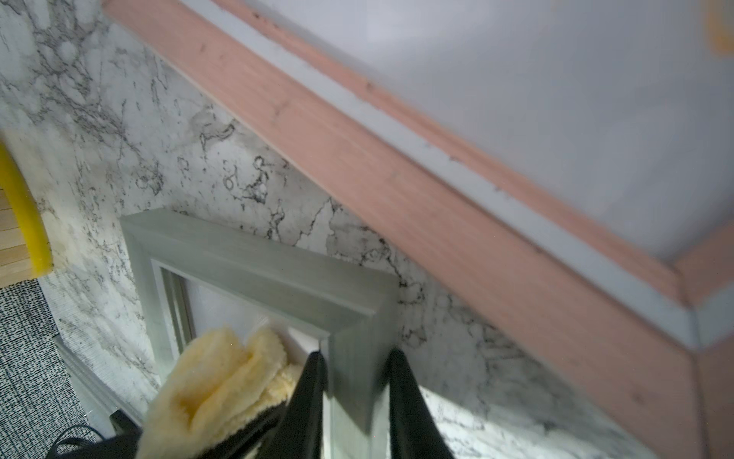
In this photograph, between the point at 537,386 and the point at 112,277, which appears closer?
the point at 537,386

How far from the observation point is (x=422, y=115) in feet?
0.206

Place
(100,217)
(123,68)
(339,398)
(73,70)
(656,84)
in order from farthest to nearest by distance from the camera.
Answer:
(100,217) → (73,70) → (123,68) → (339,398) → (656,84)

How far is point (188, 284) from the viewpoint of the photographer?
129mm

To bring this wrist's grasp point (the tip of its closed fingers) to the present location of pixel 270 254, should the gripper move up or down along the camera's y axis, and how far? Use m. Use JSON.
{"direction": "up", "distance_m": 0.040}

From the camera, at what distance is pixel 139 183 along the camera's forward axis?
137 mm

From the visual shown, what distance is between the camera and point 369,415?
84 mm

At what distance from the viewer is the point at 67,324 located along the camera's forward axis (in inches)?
12.51

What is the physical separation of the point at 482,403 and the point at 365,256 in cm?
5.6

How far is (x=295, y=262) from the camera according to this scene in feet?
0.303

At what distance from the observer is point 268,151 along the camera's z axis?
0.091 metres

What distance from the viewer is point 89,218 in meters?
0.188

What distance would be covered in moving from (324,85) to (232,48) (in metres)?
0.032

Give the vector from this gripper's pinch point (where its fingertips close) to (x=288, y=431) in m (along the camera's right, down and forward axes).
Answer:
(-0.017, -0.004, -0.034)

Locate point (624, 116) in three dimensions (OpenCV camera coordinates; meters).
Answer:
(0.050, -0.019, 0.048)

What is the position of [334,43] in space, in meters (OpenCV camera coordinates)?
(-0.006, -0.044, 0.067)

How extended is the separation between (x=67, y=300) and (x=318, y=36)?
0.403m

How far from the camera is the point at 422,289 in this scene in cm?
7.8

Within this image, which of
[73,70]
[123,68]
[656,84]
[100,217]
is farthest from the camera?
[100,217]

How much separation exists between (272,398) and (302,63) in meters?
0.118

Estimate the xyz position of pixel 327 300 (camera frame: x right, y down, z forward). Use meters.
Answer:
(-0.010, 0.022, 0.079)

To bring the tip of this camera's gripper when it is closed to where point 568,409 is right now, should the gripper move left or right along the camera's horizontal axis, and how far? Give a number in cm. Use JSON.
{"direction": "right", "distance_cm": 5.5}

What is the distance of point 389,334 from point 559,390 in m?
0.046

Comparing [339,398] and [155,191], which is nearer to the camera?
[339,398]

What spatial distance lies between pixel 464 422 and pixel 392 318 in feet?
0.135

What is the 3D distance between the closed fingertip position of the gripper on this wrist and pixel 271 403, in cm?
4.5
